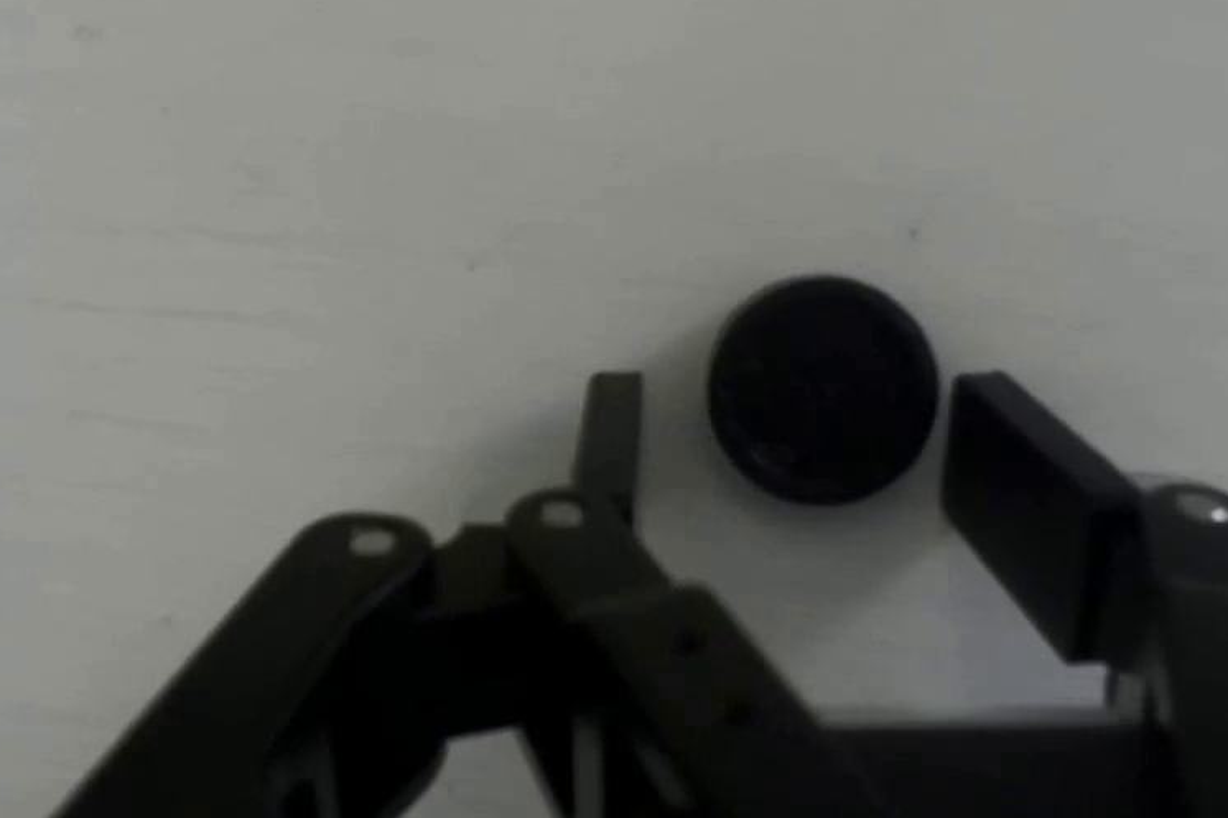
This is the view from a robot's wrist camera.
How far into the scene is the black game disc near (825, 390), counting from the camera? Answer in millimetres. Maybe 164mm.
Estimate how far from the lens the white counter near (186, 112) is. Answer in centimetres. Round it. I'd say 17cm.
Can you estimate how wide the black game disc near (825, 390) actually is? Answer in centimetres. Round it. Roughly 3cm.
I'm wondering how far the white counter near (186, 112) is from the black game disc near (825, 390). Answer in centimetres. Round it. approx 10cm
